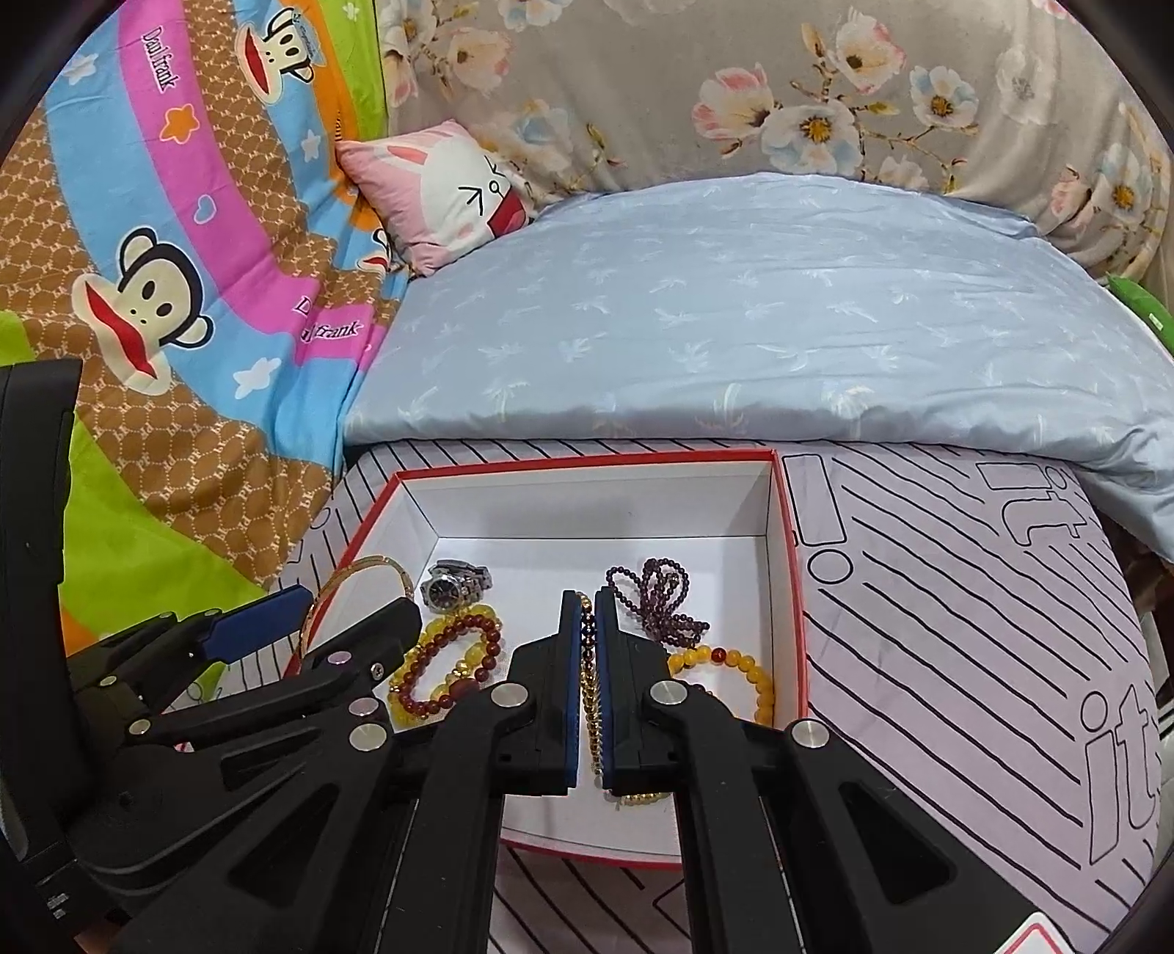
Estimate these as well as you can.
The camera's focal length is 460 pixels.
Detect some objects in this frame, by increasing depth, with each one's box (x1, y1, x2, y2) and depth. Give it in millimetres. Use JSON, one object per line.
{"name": "yellow bead bracelet", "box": [668, 645, 774, 726], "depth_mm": 192}
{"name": "red bead bracelet", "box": [388, 605, 502, 722], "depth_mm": 224}
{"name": "dark red bead necklace", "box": [605, 558, 710, 649], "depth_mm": 238}
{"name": "silver wristwatch", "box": [420, 560, 492, 615], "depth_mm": 260}
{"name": "white box", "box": [315, 448, 807, 866], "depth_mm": 285}
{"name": "light blue blanket", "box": [346, 173, 1174, 558], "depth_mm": 387}
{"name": "pink rabbit pillow", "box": [336, 120, 528, 275], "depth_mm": 705}

